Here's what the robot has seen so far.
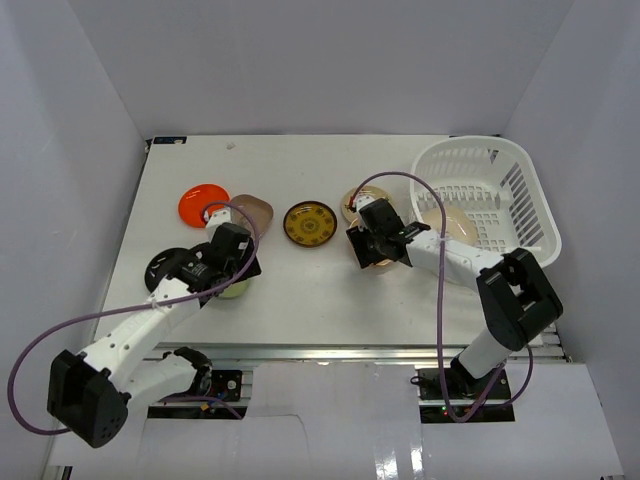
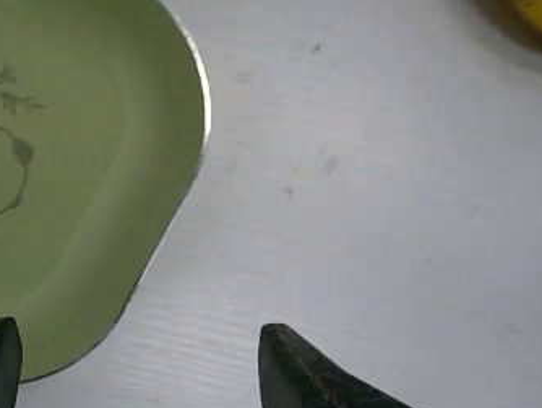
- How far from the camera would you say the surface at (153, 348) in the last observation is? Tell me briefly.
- Roughly 247 mm from the viewpoint.
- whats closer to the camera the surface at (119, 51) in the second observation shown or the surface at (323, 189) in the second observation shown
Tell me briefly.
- The surface at (119, 51) in the second observation shown, it seems.
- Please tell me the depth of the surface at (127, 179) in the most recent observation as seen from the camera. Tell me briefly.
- It's 233 mm away.
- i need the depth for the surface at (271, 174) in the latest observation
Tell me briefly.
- The surface at (271, 174) in the latest observation sits about 255 mm away.
